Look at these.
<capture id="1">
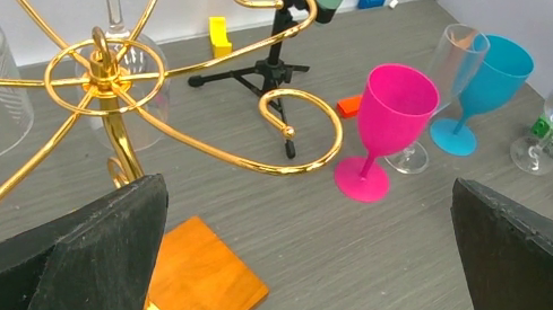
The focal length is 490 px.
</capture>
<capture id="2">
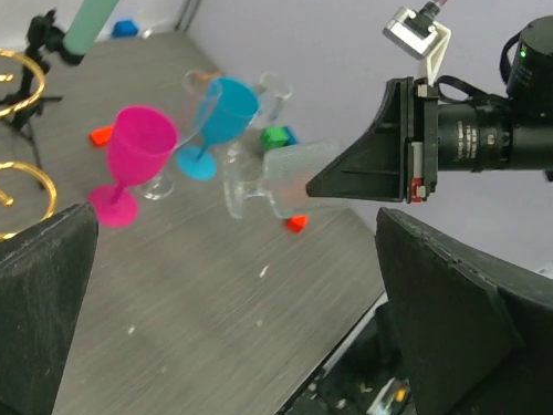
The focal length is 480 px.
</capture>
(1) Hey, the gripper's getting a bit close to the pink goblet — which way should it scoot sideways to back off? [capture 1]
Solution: left
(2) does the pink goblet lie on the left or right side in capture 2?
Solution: left
